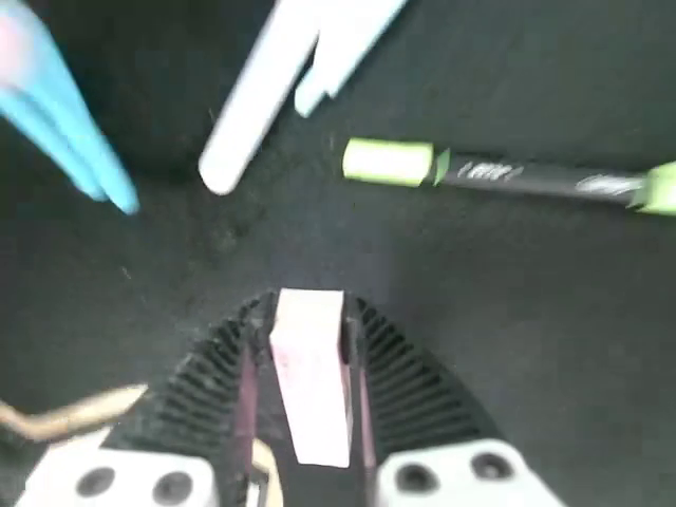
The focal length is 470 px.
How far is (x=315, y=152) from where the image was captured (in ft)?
0.508

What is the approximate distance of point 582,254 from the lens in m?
0.169

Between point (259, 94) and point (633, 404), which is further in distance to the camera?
point (633, 404)

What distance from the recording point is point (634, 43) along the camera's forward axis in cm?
13.9

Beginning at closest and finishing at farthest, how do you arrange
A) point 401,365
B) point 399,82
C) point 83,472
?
1. point 83,472
2. point 401,365
3. point 399,82

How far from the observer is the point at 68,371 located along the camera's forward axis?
193 millimetres

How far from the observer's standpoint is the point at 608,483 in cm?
21.7

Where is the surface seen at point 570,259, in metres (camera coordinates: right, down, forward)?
(0.080, 0.002, 0.170)

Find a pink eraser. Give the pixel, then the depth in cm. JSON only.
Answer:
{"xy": [308, 392], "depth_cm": 13.1}

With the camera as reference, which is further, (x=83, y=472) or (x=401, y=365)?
(x=401, y=365)

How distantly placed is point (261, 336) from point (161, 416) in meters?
0.034

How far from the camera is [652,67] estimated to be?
0.464 ft

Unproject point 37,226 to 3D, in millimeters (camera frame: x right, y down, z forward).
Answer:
(-110, -10, 169)

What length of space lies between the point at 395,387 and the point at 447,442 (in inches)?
0.68

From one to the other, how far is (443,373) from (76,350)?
0.155m

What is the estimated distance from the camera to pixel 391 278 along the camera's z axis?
0.571ft

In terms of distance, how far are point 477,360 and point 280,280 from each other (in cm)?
8.5

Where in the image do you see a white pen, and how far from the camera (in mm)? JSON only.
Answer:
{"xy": [259, 100], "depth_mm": 142}

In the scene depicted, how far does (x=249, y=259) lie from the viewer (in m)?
0.171
